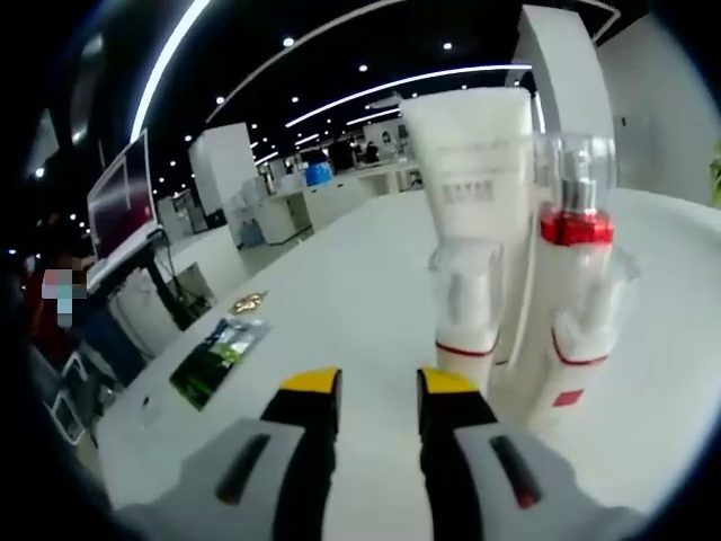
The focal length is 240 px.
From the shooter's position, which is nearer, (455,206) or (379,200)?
(455,206)

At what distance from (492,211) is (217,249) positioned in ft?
6.458

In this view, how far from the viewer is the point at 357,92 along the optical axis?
13.224 ft

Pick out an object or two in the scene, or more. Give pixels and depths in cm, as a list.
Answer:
- red collar (576, 229): 7.0 cm
- white tube (471, 169): 8.9 cm

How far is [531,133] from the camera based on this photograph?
76 millimetres

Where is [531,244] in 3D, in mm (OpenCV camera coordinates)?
(71, -9, 92)

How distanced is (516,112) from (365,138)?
5.661m

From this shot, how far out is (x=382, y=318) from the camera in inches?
10.06

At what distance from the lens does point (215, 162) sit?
324.5 cm

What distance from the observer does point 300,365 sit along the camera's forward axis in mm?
212

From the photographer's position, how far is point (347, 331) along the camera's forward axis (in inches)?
9.72

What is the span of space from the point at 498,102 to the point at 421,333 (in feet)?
0.661

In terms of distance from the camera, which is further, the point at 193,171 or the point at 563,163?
the point at 193,171

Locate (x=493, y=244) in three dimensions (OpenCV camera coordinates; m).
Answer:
(0.051, -0.009, 0.094)

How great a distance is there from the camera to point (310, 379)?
89 millimetres

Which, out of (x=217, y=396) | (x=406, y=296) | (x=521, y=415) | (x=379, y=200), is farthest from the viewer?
(x=379, y=200)

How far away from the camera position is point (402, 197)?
2.715 feet

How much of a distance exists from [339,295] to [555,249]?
27.6 cm
